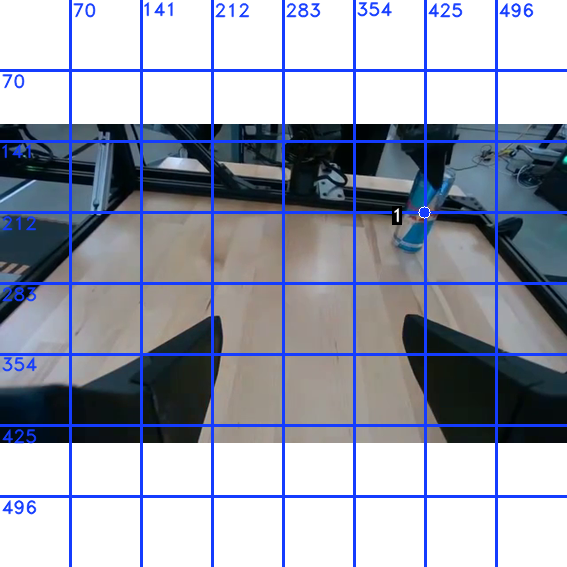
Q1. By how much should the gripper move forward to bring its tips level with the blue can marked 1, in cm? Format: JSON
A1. {"value_cm": 36.0}

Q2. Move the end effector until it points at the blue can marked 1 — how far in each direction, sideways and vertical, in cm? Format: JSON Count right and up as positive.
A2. {"right_cm": 20.8, "up_cm": 0.3}

